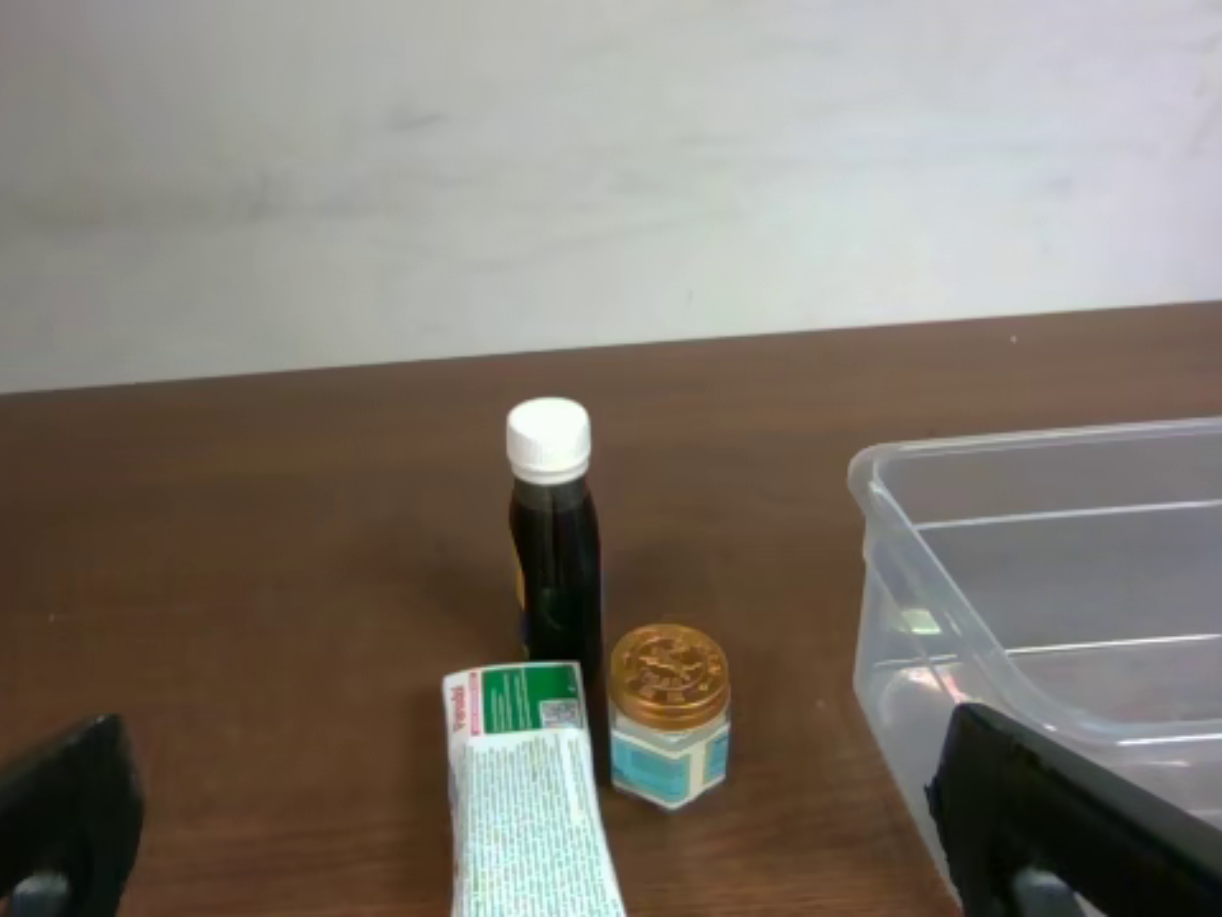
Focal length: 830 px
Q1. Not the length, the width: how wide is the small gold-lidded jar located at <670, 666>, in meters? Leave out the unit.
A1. 0.038

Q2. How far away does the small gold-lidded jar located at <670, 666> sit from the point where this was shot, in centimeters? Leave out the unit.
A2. 27.1

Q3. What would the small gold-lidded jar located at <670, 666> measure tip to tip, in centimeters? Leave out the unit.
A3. 6.0

